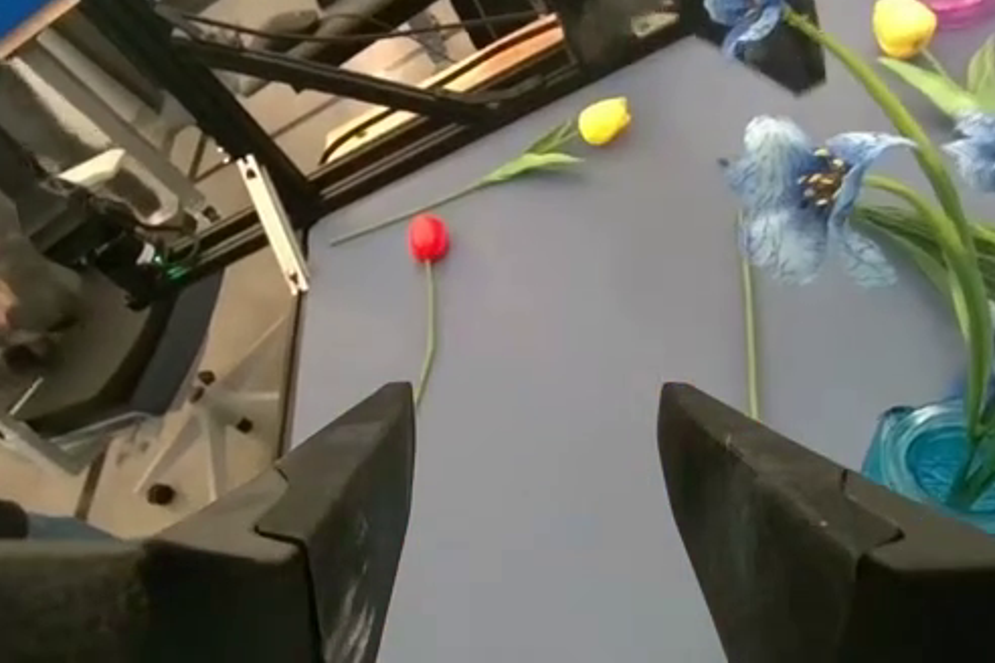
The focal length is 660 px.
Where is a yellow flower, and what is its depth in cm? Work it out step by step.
Location: (902, 15)
Edge pixels: (878, 1), (923, 47)
Apparent size = sqrt((923 - 878)**2 + (47 - 1)**2) = 64 px
Real size ~ 4.8 cm
Distance = focal length * real size / apparent size = 660 * 4.8 / 64 = 49.5 cm
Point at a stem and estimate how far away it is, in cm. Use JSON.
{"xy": [458, 195], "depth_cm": 66.0}
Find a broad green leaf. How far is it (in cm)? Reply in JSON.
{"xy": [951, 98], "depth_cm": 42.5}
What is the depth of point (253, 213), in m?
0.81
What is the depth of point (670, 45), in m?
0.64
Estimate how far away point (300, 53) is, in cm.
93.1
